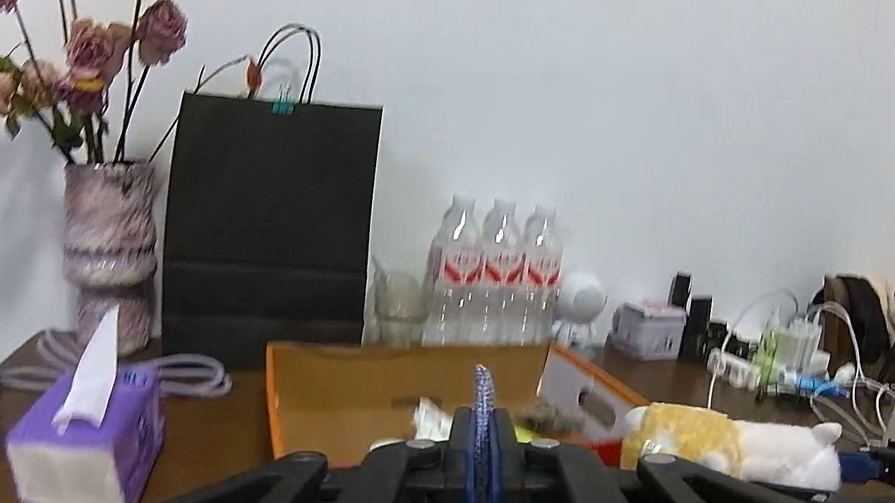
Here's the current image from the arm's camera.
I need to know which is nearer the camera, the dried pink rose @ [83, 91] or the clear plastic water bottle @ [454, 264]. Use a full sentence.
Comparing the dried pink rose @ [83, 91] and the clear plastic water bottle @ [454, 264], the smaller distance from the camera belongs to the dried pink rose.

